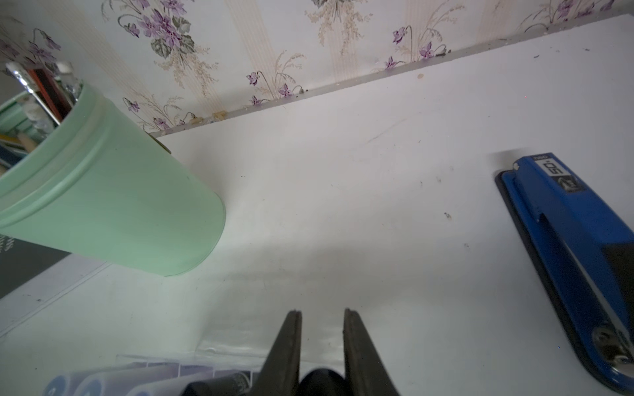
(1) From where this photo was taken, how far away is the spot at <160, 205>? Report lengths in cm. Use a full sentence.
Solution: The spot at <160, 205> lies at roughly 18.7 centimetres from the camera.
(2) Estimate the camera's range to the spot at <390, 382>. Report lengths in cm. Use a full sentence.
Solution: The depth of the spot at <390, 382> is 6.1 centimetres.
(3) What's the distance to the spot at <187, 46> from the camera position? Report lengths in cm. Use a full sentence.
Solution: The distance from the camera to the spot at <187, 46> is 32.2 centimetres.
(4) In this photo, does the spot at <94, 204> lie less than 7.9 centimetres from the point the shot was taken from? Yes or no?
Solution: no
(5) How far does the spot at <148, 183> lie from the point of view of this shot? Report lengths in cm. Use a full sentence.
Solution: The z-distance from the camera to the spot at <148, 183> is 17.6 centimetres.
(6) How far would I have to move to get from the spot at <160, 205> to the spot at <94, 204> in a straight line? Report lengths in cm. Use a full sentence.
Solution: Between the spot at <160, 205> and the spot at <94, 204>, the distance is 4.2 centimetres.
